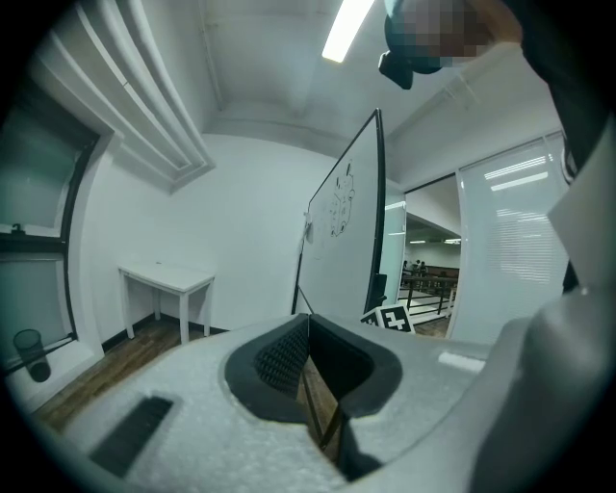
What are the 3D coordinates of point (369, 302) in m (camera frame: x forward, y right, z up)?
(0.335, 0.150, -0.148)

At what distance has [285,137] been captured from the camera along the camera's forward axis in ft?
5.81

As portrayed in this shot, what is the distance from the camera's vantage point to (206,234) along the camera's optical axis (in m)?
1.46

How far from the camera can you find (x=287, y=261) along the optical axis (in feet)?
5.40

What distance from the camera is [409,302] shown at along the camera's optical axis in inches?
93.75

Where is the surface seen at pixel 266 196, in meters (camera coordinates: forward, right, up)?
(1.620, -0.503, 0.552)

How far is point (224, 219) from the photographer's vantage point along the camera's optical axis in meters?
1.51

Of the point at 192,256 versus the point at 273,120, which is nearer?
the point at 192,256

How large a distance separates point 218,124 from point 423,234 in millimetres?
4480

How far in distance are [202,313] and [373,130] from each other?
217.1 centimetres

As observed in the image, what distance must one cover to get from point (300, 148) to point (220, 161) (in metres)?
1.04

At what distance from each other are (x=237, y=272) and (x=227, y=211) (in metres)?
0.70

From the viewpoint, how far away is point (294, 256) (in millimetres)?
1662

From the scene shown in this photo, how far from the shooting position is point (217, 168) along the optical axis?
1.50 m

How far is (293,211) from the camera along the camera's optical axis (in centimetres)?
167.8

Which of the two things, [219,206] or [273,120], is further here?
[273,120]

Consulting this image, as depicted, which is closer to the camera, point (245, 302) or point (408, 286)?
point (245, 302)

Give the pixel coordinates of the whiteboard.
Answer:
(342, 237)
